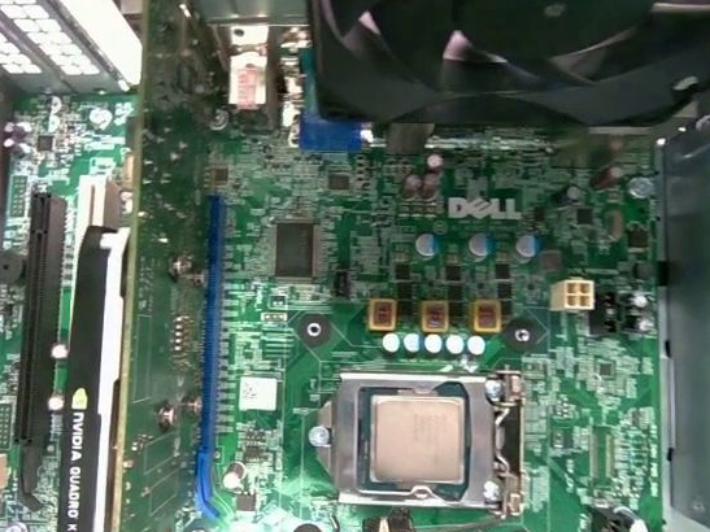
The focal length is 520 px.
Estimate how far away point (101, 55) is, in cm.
17.1
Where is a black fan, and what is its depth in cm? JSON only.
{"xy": [447, 56], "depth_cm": 12.8}
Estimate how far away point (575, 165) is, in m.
0.188
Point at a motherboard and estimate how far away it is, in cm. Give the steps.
Location: (301, 344)
Edges: (0, 300), (657, 300)
Size in the image = 657 - 0 = 657 px
Physical size ≈ 24.2 cm
Depth = focal length * physical size / size in the image = 520 * 24.2 / 657 = 19.2 cm
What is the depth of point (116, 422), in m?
0.117
